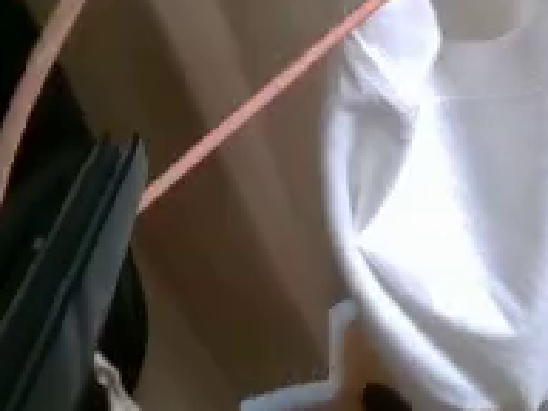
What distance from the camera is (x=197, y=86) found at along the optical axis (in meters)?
0.903

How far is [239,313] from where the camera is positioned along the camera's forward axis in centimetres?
113.7

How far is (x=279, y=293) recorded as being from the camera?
1.171 metres

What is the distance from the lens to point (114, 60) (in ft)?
2.706

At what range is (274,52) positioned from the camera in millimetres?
943

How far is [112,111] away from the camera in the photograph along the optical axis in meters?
0.850

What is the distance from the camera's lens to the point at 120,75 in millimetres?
837
